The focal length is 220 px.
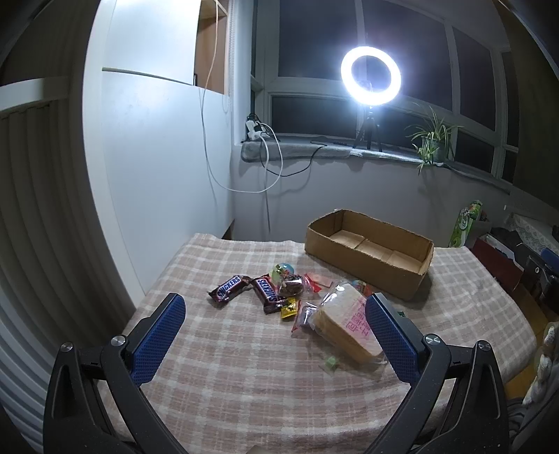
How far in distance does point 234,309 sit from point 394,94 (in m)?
0.96

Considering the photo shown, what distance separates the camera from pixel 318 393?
0.20 m

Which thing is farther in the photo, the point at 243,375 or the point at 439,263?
the point at 439,263

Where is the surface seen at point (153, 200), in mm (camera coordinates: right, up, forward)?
(-233, 59, 359)

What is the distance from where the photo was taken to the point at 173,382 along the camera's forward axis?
0.646ft

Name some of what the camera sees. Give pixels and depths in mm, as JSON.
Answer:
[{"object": "empty open cardboard box", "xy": [367, 246], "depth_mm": 490}, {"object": "green sweet", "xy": [331, 362], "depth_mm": 227}]

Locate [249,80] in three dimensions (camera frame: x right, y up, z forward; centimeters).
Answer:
(-13.0, 76.8, 88.8)

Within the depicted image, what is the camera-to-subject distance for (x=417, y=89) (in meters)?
1.12

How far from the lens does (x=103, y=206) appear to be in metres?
0.23

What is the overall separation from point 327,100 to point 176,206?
4.553 ft

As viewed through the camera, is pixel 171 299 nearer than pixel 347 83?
Yes

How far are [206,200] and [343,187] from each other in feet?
1.75

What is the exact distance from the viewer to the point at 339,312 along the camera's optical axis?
0.819ft

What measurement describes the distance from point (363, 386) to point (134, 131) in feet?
1.64

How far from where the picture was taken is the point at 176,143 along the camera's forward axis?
0.41 meters

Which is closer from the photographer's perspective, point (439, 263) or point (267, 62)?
point (439, 263)

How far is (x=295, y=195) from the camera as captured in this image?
86.4 cm

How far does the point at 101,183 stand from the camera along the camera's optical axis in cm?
21.9
